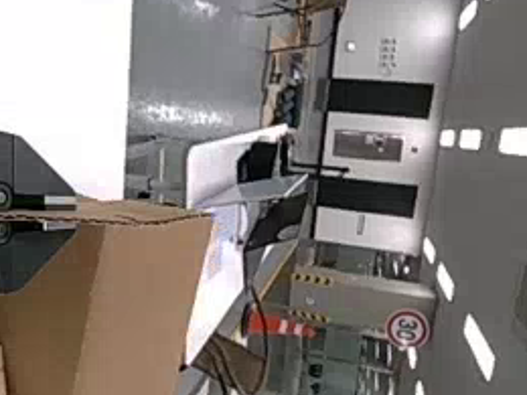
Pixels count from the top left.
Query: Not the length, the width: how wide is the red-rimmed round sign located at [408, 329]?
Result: About 0.46 m.
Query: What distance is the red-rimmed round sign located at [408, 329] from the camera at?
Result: About 5.01 m.
